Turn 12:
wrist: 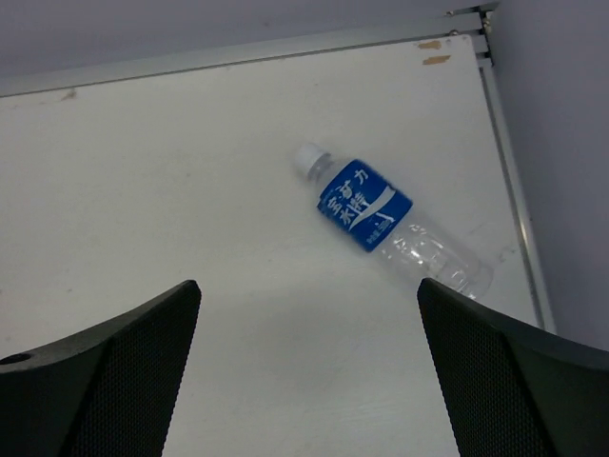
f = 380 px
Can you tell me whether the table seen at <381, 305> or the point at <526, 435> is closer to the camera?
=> Weighing the table seen at <381, 305> against the point at <526, 435> for camera distance, the nearer is the point at <526, 435>.
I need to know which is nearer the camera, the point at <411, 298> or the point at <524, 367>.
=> Out of the point at <411, 298> and the point at <524, 367>, closest to the camera is the point at <524, 367>.
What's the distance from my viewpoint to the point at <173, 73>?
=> The scene depth at the point at <173, 73> is 40 cm.
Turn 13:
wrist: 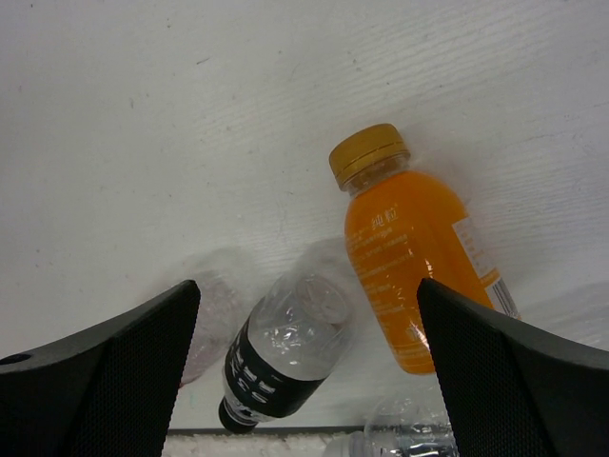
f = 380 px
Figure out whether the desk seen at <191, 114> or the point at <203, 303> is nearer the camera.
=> Comparing the point at <203, 303> with the desk seen at <191, 114>, the nearer to the camera is the desk seen at <191, 114>.
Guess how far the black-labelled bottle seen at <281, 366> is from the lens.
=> In camera coordinates, the black-labelled bottle seen at <281, 366> has a depth of 20 cm.
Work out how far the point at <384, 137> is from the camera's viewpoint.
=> The distance from the camera to the point at <384, 137> comes out to 18 cm.
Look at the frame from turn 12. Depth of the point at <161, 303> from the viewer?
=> The distance from the camera to the point at <161, 303> comes out to 11 cm.
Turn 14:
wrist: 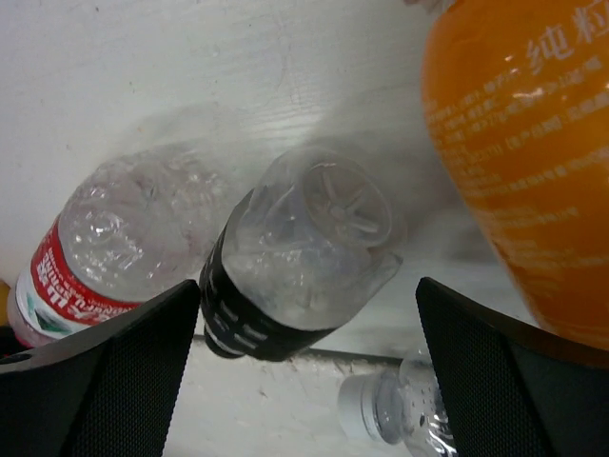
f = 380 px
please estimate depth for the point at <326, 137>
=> The point at <326, 137> has a depth from the camera of 15 cm.
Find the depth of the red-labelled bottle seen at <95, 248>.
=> The scene depth at the red-labelled bottle seen at <95, 248> is 15 cm.
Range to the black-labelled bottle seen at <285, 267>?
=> The black-labelled bottle seen at <285, 267> appears at a camera distance of 12 cm.
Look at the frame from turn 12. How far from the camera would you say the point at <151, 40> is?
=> Along the camera's viewing axis, the point at <151, 40> is 40 cm out.
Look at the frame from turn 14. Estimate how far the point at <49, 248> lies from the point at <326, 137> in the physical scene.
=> As the crow flies, the point at <326, 137> to the point at <49, 248> is 14 cm.
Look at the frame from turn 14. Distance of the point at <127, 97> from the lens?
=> Looking through the camera, the point at <127, 97> is about 17 cm away.
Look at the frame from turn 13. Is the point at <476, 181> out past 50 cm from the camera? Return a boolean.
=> False
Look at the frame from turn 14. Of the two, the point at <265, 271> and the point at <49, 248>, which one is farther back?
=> Of the point at <265, 271> and the point at <49, 248>, the camera is farther from the point at <49, 248>.
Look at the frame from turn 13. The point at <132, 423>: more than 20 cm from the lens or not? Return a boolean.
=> False
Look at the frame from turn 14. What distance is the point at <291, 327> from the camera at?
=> Along the camera's viewing axis, the point at <291, 327> is 13 cm out.
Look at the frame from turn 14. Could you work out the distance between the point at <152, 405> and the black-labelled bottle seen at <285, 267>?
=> The 3D distance between the point at <152, 405> and the black-labelled bottle seen at <285, 267> comes to 5 cm.
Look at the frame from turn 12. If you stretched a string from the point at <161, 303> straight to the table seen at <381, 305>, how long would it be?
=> A string stretched from the point at <161, 303> to the table seen at <381, 305> would measure 29 cm.
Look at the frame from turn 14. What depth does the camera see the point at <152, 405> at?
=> The point at <152, 405> has a depth from the camera of 10 cm.
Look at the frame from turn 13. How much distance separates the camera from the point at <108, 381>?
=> The z-distance from the camera to the point at <108, 381> is 8 cm.
